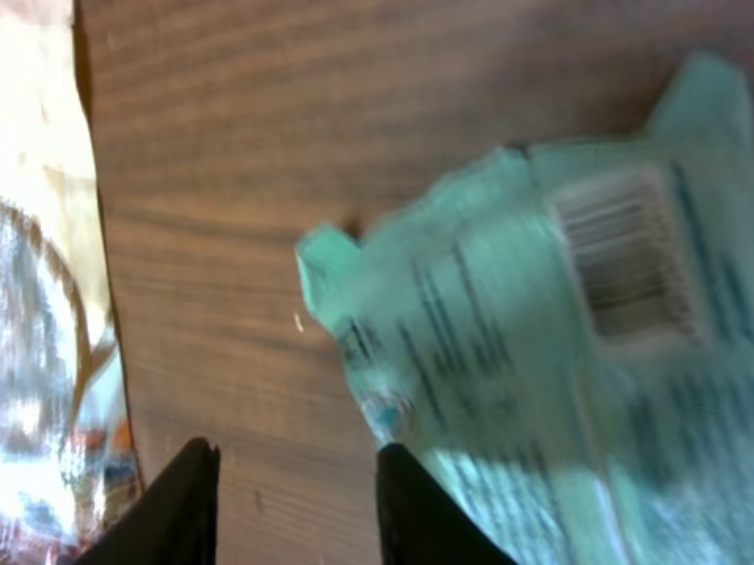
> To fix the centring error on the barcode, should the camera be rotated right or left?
right
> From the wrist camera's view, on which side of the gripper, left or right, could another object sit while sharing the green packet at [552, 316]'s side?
right
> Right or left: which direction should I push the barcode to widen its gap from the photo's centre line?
right
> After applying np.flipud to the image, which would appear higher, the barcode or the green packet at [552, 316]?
the green packet
